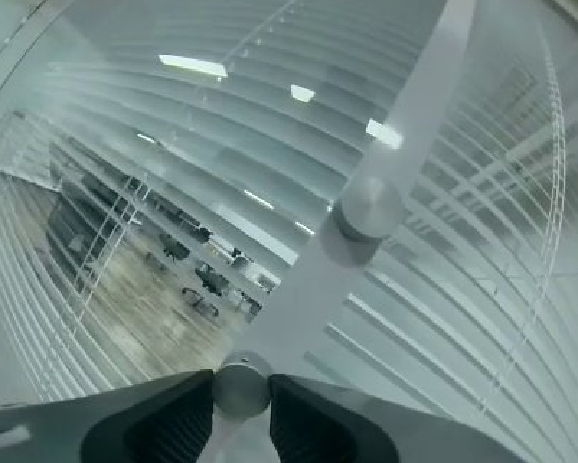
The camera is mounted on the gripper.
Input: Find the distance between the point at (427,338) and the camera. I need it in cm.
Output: 12.6 centimetres, roughly.
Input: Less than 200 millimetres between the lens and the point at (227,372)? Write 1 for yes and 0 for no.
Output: 1
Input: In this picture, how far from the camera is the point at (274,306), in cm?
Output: It's roughly 11.6 centimetres from the lens.
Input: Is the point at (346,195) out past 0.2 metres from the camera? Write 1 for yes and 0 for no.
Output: 0
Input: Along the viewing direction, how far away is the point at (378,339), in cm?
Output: 12.7 centimetres.
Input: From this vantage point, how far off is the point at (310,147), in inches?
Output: Roughly 6.3 inches.
